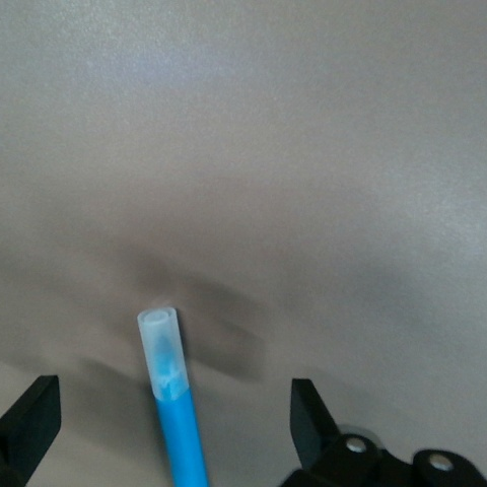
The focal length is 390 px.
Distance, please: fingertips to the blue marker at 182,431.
approx. 21 mm

